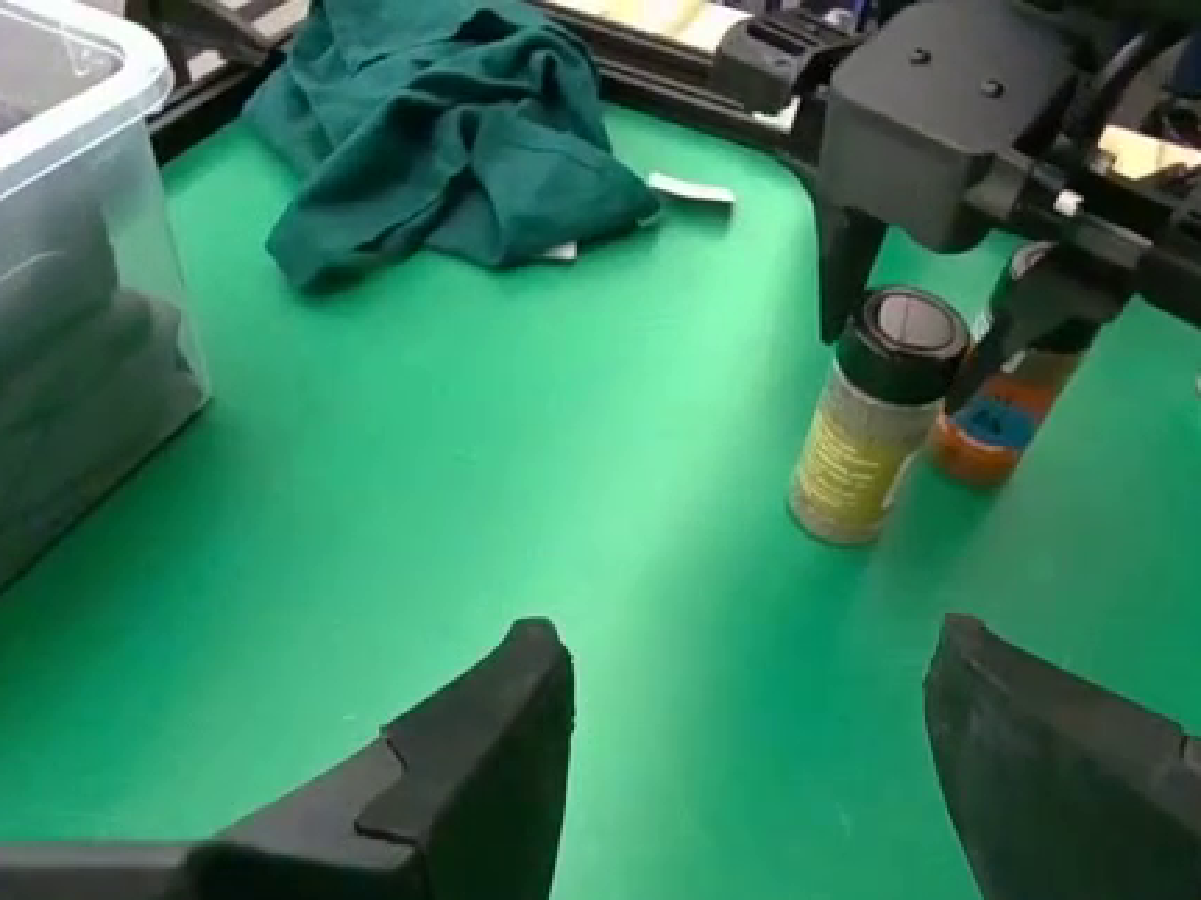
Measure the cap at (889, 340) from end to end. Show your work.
True size ≈ 4.0 cm
Edges: (853, 322), (955, 373)
Size in the image = sqrt((955 - 853)^2 + (373 - 322)^2) = 114 px
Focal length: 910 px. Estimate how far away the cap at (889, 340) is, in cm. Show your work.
Distance = focal length * true size / size in the image = 910 * 4.0 / 114 = 31.9 cm
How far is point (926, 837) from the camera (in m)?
0.314
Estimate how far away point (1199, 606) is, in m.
0.393
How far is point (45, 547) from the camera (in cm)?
34.3
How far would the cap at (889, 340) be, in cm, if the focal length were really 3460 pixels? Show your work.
Distance = focal length * true size / size in the image = 3460 * 4.0 / 114 = 121.4 cm
